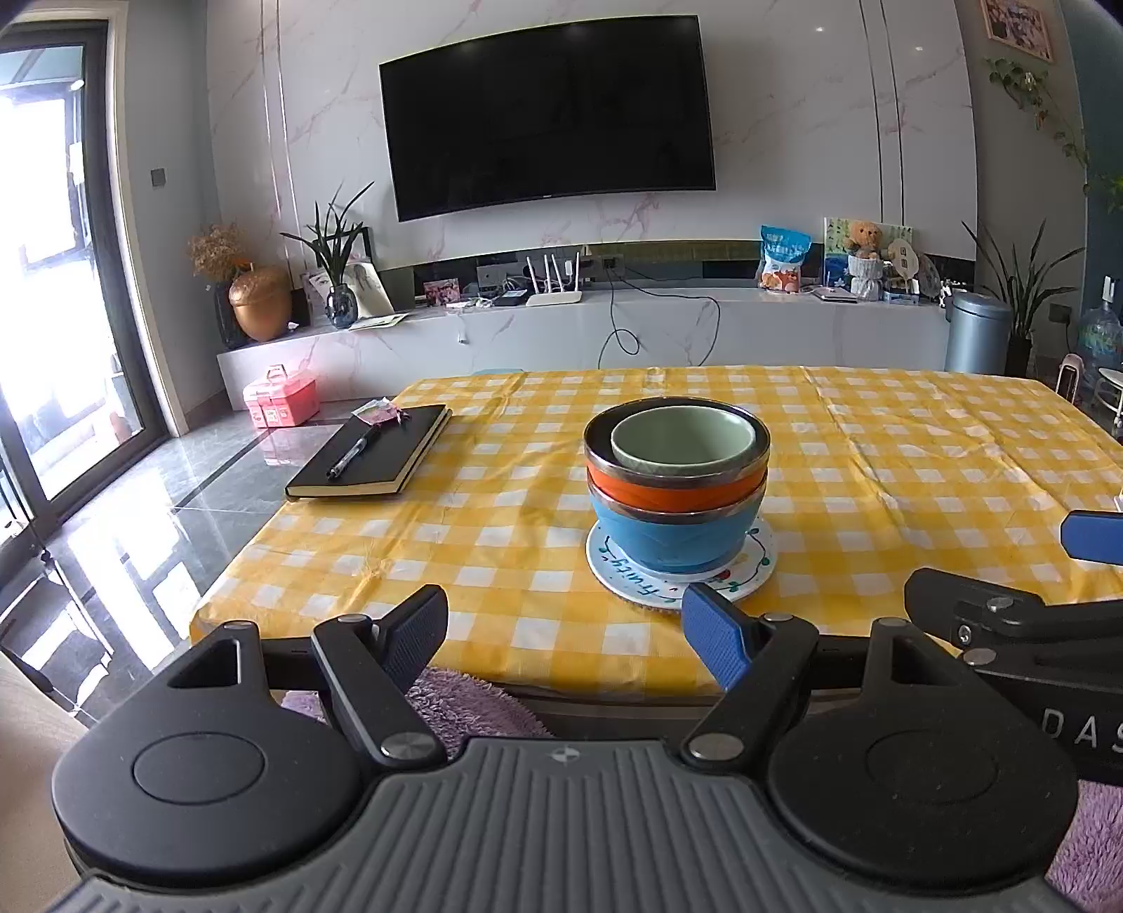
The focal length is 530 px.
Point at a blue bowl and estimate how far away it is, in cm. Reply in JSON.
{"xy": [700, 546], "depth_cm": 32.7}
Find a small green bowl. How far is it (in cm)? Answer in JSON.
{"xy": [668, 439], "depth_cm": 37.8}
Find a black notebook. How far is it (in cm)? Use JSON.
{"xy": [384, 467], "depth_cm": 52.6}
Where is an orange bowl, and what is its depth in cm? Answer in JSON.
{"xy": [637, 496], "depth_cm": 32.1}
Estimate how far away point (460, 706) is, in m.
0.268
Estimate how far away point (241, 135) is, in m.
1.696
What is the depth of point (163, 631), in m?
0.960
